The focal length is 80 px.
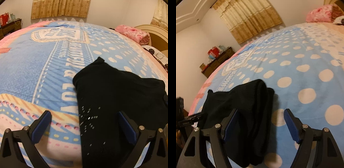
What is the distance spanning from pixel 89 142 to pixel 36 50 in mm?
284

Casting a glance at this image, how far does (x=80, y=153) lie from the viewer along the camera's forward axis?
0.261ft

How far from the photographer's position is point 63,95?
0.131 m

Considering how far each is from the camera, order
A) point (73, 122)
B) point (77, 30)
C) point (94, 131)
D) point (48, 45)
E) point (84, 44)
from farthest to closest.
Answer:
point (77, 30) → point (84, 44) → point (48, 45) → point (73, 122) → point (94, 131)

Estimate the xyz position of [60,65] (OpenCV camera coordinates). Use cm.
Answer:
(-5.4, -4.3, 17.6)

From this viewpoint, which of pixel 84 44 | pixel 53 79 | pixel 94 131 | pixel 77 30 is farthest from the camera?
pixel 77 30

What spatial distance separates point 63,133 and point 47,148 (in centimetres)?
3.7

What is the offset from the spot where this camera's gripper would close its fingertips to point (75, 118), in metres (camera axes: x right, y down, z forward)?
(-0.013, 0.010, -0.017)

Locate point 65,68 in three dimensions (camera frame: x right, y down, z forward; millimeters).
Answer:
(-40, -34, 171)

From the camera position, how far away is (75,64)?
192 mm

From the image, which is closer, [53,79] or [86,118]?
[86,118]

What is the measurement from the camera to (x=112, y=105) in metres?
0.111

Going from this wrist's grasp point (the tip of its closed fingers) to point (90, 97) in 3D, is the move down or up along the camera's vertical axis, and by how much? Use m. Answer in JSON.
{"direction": "up", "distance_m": 0.021}

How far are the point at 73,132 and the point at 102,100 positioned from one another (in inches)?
2.52

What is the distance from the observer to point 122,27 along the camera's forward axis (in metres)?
0.954

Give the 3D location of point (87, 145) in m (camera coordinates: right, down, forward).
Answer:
(0.005, 0.078, 0.079)

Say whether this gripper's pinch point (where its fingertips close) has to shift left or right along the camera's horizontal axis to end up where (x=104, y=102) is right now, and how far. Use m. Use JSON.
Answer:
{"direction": "right", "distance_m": 0.031}

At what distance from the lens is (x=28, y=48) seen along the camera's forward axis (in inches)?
8.59

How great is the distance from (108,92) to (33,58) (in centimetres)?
21.3

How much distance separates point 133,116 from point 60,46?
280mm

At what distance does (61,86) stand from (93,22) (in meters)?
2.293

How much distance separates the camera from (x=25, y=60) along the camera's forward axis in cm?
17.4

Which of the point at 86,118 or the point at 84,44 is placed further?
the point at 84,44

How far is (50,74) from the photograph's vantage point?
0.155 metres

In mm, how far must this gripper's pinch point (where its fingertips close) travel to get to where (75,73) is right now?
79

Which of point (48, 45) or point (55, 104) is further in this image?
point (48, 45)

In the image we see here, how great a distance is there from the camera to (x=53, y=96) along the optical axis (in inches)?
4.98
